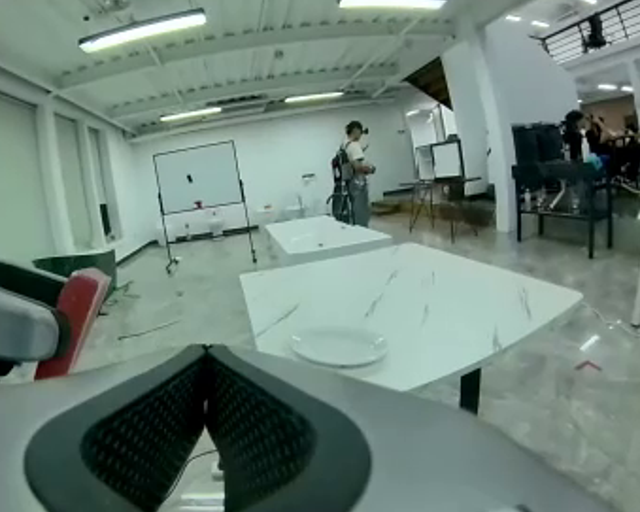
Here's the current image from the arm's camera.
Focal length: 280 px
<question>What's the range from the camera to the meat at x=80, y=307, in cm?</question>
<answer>10.9</answer>
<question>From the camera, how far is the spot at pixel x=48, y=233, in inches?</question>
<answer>99.4</answer>
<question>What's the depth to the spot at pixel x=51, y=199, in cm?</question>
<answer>252.0</answer>
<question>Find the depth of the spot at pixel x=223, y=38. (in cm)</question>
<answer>274.6</answer>
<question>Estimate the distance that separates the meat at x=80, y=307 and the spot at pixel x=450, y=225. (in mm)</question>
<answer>5014</answer>
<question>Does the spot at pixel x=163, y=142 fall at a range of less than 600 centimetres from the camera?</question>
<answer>Yes.</answer>
